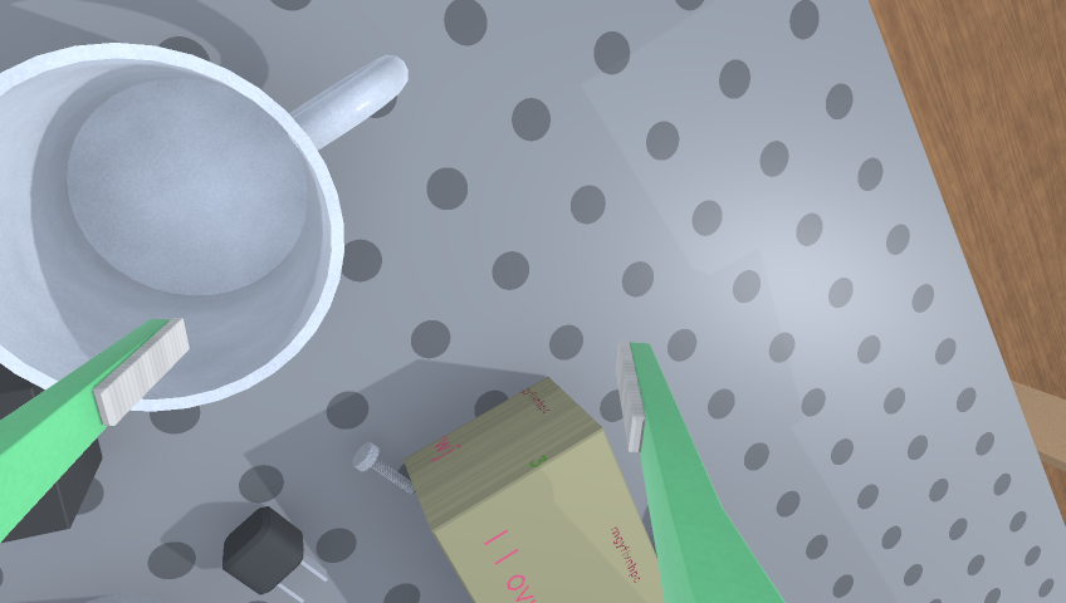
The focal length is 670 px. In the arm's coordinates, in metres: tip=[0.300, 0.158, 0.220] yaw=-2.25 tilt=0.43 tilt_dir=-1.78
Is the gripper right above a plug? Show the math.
Plug: at (268, 553)
Going straight down, the gripper lands at: (325, 213)
Error right in the picture: about -0.028 m
Error up in the picture: about -0.131 m
Picture right, in the arm's axes = (cos(yaw), sin(yaw)) = (cos(-2.25), sin(-2.25)) = (-0.628, -0.778)
Picture up, in the arm's axes = (-sin(yaw), cos(yaw)) = (0.778, -0.628)
Move = error right * picture right + error up * picture up = -0.028 * (-0.628, -0.778) + (-0.131) * (0.778, -0.628) = (-0.084, 0.104) m
New position = tip + move = (0.300, 0.158) + (-0.084, 0.104) = (0.216, 0.262) m
Distance to move = sqrt((-0.084)^2 + 0.104^2) = 0.134 m
Lined up (within 0.02 m)? 0.134 >= 0.02, so no
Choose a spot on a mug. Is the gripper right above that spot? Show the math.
Mug: at (169, 212)
Going straight down, the gripper lands at: (325, 213)
Error right in the picture: about -0.053 m
Error up in the picture: about 0.001 m
Picture right, in the arm's axes = (cos(yaw), sin(yaw)) = (cos(-2.25), sin(-2.25)) = (-0.628, -0.778)
Picture up, in the arm's axes = (-sin(yaw), cos(yaw)) = (0.778, -0.628)
Move = error right * picture right + error up * picture up = -0.053 * (-0.628, -0.778) + 0.001 * (0.778, -0.628) = (0.034, 0.041) m
New position = tip + move = (0.300, 0.158) + (0.034, 0.041) = (0.334, 0.199) m
Distance to move = sqrt(0.034^2 + 0.041^2) = 0.053 m
Lined up (within 0.02 m)? 0.053 >= 0.02, so no
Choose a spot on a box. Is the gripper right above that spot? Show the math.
Box: at (536, 506)
Going straight down, the gripper lands at: (325, 213)
Error right in the picture: about 0.070 m
Error up in the picture: about -0.107 m
Picture right, in the arm's axes = (cos(yaw), sin(yaw)) = (cos(-2.25), sin(-2.25)) = (-0.628, -0.778)
Picture up, in the arm's axes = (-sin(yaw), cos(yaw)) = (0.778, -0.628)
Move = error right * picture right + error up * picture up = 0.070 * (-0.628, -0.778) + (-0.107) * (0.778, -0.628) = (-0.127, 0.013) m
New position = tip + move = (0.300, 0.158) + (-0.127, 0.013) = (0.173, 0.171) m
Distance to move = sqrt((-0.127)^2 + 0.013^2) = 0.128 m
Lined up (within 0.02 m)? 0.128 >= 0.02, so no
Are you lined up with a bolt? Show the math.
Bolt: at (371, 460)
Going straight down, the gripper lands at: (325, 213)
Error right in the picture: about 0.014 m
Error up in the picture: about -0.102 m
Picture right, in the arm's axes = (cos(yaw), sin(yaw)) = (cos(-2.25), sin(-2.25)) = (-0.628, -0.778)
Picture up, in the arm's axes = (-sin(yaw), cos(yaw)) = (0.778, -0.628)
Move = error right * picture right + error up * picture up = 0.014 * (-0.628, -0.778) + (-0.102) * (0.778, -0.628) = (-0.088, 0.053) m
New position = tip + move = (0.300, 0.158) + (-0.088, 0.053) = (0.212, 0.211) m
Distance to move = sqrt((-0.088)^2 + 0.053^2) = 0.103 m
Lined up (within 0.02 m)? 0.103 >= 0.02, so no
